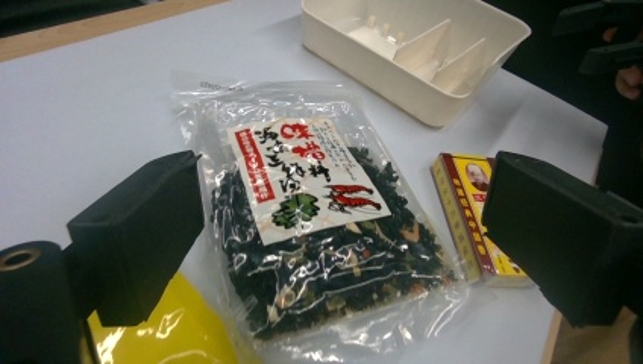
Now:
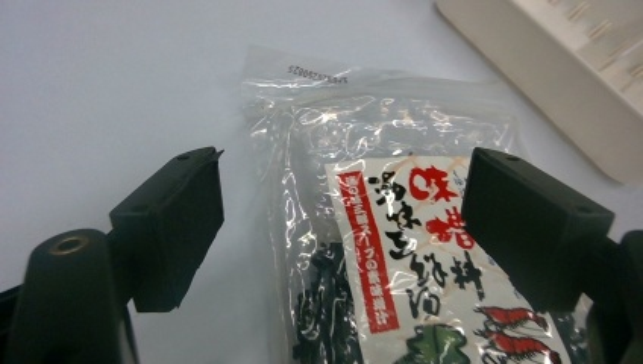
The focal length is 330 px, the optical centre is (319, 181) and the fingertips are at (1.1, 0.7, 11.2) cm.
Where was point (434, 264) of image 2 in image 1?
[297, 167]
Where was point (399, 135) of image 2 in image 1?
[275, 111]
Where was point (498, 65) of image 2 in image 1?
[347, 72]
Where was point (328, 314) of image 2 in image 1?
[230, 197]
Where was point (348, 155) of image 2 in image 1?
[240, 123]
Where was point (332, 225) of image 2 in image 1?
[232, 157]
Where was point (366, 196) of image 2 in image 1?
[252, 139]
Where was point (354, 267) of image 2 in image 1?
[245, 173]
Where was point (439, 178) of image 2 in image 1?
[301, 128]
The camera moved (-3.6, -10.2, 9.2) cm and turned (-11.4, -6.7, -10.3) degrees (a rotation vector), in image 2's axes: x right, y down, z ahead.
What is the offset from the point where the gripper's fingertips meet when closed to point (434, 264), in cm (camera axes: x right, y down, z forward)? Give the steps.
In image 1: (297, 167)
Lens distortion: small
Corrected for the turn = (297, 167) rotated by (11.4, 6.7, 10.3) degrees = (344, 100)
Shift in y = 100 − 264 = -164 px
Pixels from centre = 100 − 181 = -81 px
Depth = (focal length × move down − pixels from centre × move ahead) / shift = (330 × (-10.2) − (-81) × 9.2) / (-164) = (-3366 − (-745.2)) / (-164) = -2620.8 / (-164) = 16.0 cm
Right of the camera = (x − centre x) × depth / focal length = (434 − 319) × 16.0 / 330 = 5.6 cm
Down from the camera = (y − centre y) × depth / focal length = (264 − 181) × 16.0 / 330 = 4.0 cm
Offset = (right, down, depth) − fingertips = (5.6, 4.0, 16.0) − (1.1, 0.7, 11.2) = (4.5, 3.3, 4.8) cm
Is that point where the fingertips would close? no
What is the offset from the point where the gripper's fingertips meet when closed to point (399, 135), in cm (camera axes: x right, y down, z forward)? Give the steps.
In image 1: (275, 111)
Lens distortion: small
Corrected for the turn = (275, 111) rotated by (11.4, 6.7, 10.3) degrees = (332, 36)
Shift in y = 36 − 135 = -99 px
Pixels from centre = 36 − 181 = -145 px
Depth = (focal length × move down − pixels from centre × move ahead) / shift = (330 × (-10.2) − (-145) × 9.2) / (-99) = (-3366 − (-1334)) / (-99) = -2032 / (-99) = 20.5 cm
Right of the camera = (x − centre x) × depth / focal length = (399 − 319) × 20.5 / 330 = 5.0 cm
Down from the camera = (y − centre y) × depth / focal length = (135 − 181) × 20.5 / 330 = -2.9 cm
Offset = (right, down, depth) − fingertips = (5.0, -2.9, 20.5) − (1.1, 0.7, 11.2) = (3.9, -3.6, 9.3) cm
Is that point where the fingertips would close? no
